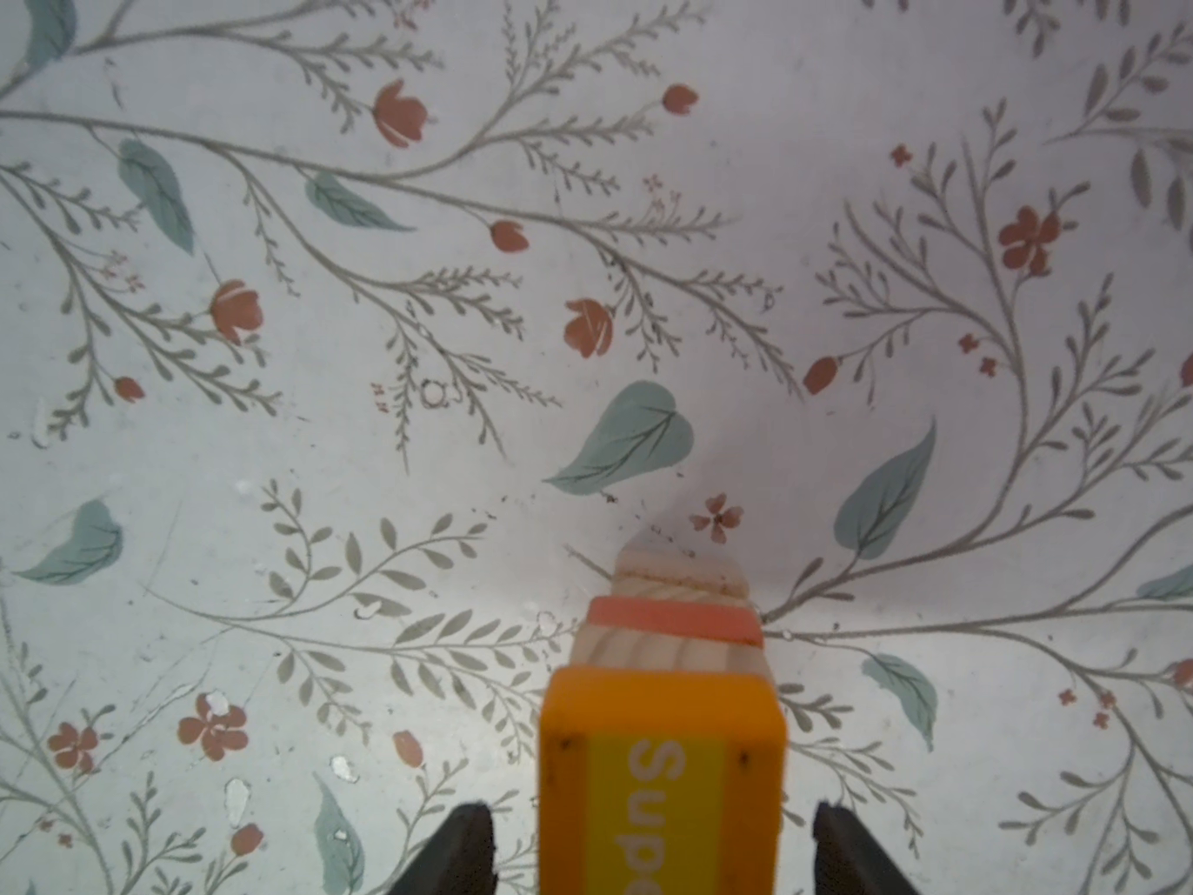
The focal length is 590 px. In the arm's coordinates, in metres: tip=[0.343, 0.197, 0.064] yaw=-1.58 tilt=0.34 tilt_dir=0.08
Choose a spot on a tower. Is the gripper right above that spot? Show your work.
Tower: at (660, 723)
Going straight down, the gripper lands at: (647, 841)
Offset right in the picture ≈ 0.003 m
Offset up in the picture ≈ 0.031 m
Picture right, in the arm's axes = (cos(yaw), sin(yaw)) = (cos(-1.58), sin(-1.58)) = (-0.009, -1.000)
Picture up, in the arm's axes = (-sin(yaw), cos(yaw)) = (1.000, -0.009)
Move = offset right · picture right + offset up · picture up = 0.003 · (-0.009, -1.000) + 0.031 · (1.000, -0.009) = (0.031, -0.003) m
Goal = tip + move = (0.343, 0.197) + (0.031, -0.003) = (0.374, 0.194) m
Distance to move = √(0.031² + (-0.003)²) = 0.031 m
Lined up (within 0.02 m)? 0.031 ≥ 0.02, so no
